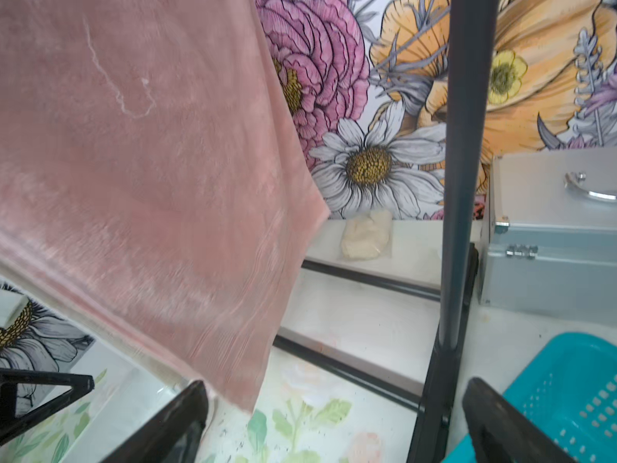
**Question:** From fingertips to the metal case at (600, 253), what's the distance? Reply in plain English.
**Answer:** Close to 35.3 centimetres.

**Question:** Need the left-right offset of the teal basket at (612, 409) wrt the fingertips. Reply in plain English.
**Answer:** Maybe 28.1 centimetres right.

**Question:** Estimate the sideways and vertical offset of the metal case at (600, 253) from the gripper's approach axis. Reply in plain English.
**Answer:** The sideways and vertical offset from the gripper's axis to the metal case at (600, 253) is 29.2 centimetres right and 5.0 centimetres down.

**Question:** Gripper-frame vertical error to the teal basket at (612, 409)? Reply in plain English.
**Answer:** The gripper should go 17.0 centimetres down.

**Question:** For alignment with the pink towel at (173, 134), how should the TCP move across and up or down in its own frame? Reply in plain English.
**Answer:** It's 15.0 centimetres left and 6.4 centimetres up in the gripper's frame.

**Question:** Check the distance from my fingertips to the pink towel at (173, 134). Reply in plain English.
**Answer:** Approximately 25.0 centimetres.

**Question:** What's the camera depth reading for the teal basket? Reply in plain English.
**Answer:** 26.2 centimetres, roughly.

